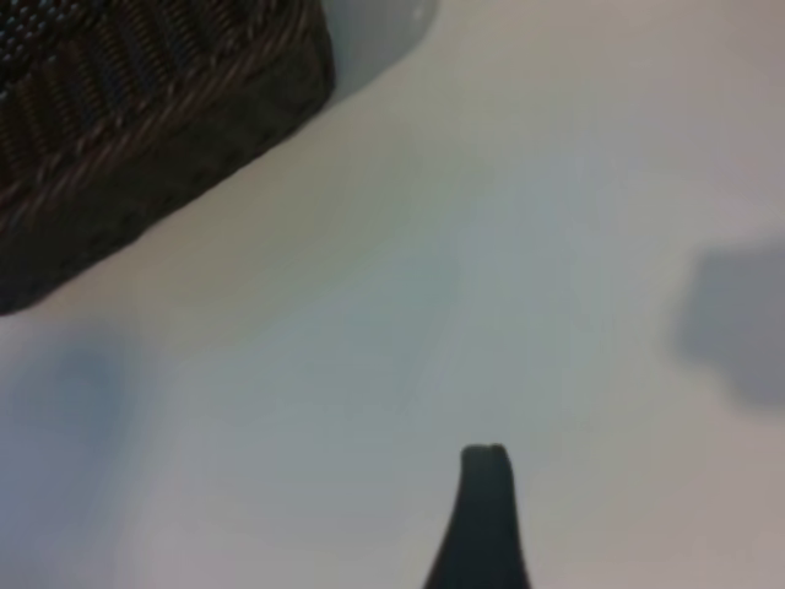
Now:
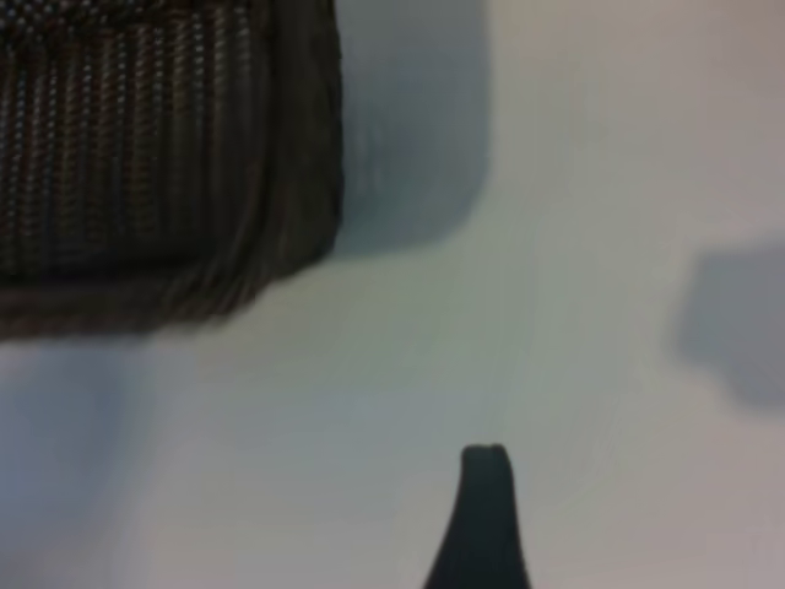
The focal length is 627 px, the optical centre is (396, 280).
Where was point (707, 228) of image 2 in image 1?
[712, 227]
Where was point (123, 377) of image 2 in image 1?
[126, 375]
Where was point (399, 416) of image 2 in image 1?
[403, 415]
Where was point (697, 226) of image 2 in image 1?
[703, 224]
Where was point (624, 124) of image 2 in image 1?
[630, 122]
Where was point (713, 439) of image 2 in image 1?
[718, 439]
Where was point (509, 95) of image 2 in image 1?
[514, 92]
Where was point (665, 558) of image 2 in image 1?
[670, 558]
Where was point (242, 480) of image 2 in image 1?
[245, 478]
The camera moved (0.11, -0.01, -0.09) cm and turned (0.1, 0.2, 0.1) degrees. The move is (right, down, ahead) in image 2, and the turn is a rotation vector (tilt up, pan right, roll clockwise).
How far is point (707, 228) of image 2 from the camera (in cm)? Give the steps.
In image 1: (712, 227)
Lens distortion: small
Without the rotation = (712, 227) rotated by (-0.1, -0.2, -0.1) degrees = (709, 228)
Parallax in x = 709 − 707 = 2 px, too small to triangulate
Depth ≈ 30.1 cm
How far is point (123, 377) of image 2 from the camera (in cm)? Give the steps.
In image 1: (126, 375)
Lens distortion: small
Without the rotation = (126, 375) rotated by (-0.1, -0.2, -0.1) degrees = (123, 377)
Parallax in x = 123 − 123 = 0 px, too small to triangulate
Depth ≈ 37.4 cm
